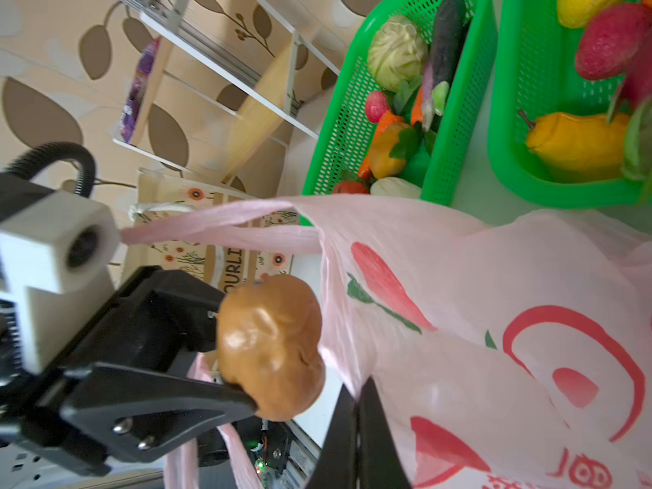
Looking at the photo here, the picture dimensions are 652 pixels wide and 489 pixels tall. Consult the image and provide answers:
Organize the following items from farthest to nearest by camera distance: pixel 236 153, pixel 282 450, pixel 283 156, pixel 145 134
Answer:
pixel 283 156, pixel 145 134, pixel 236 153, pixel 282 450

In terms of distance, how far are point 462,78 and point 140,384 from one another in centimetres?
34.1

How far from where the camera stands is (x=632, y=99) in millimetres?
165

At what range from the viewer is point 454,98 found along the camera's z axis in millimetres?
263

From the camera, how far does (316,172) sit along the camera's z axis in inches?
18.46

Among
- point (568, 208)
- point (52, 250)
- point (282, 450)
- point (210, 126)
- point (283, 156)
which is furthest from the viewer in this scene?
point (283, 156)

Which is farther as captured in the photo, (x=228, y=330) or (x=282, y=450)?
(x=282, y=450)

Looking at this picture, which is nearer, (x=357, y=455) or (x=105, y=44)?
(x=357, y=455)

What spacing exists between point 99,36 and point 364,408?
0.90 m

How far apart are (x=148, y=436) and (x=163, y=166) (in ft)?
2.29

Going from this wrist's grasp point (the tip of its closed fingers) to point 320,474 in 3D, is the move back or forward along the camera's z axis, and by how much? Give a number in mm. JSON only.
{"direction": "back", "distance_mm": 35}

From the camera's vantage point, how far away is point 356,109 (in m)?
0.49

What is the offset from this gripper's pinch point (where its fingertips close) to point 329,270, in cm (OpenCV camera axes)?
(-0.8, -3.7, 3.1)

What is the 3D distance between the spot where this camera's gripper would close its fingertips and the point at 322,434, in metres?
0.41

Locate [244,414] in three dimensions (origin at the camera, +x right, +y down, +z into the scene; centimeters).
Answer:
(-4.1, 8.4, 15.2)

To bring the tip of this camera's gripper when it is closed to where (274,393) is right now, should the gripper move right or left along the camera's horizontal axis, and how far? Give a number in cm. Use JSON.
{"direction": "left", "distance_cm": 3.5}

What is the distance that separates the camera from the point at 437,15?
349 millimetres

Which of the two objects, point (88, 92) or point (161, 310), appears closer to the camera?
point (161, 310)

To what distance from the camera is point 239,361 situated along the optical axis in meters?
0.14

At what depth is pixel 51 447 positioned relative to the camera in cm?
14.9

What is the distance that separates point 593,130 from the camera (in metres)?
0.18

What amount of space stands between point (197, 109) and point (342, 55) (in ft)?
1.33

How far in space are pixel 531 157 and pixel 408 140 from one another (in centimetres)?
18.8

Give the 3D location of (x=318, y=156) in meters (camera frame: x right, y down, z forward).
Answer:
(-0.009, -0.141, 0.469)

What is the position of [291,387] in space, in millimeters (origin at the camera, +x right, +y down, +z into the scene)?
(-16, 65, 137)

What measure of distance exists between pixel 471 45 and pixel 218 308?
1.083 ft

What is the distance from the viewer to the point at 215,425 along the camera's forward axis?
16.3cm
